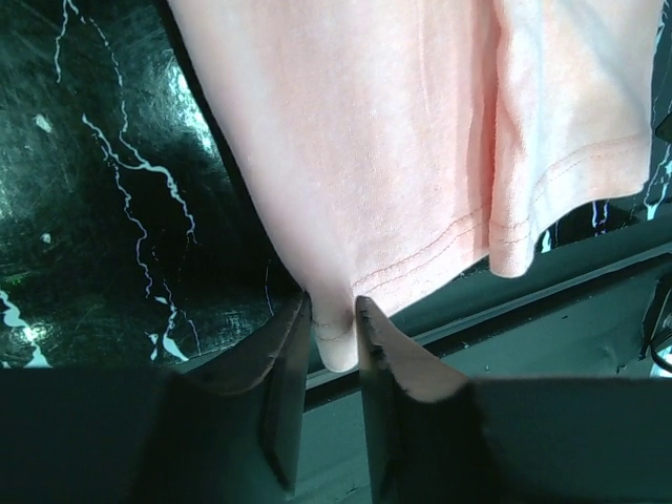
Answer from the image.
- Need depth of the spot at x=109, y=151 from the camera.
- About 11.0 cm from the camera.
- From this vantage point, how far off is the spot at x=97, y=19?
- About 9.9 cm.
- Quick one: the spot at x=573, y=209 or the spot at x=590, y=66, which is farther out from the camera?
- It's the spot at x=573, y=209.
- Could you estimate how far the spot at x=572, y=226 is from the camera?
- Its depth is about 22.7 cm.
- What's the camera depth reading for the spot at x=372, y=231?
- About 15.1 cm.
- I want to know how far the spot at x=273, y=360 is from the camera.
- Its depth is about 9.0 cm.
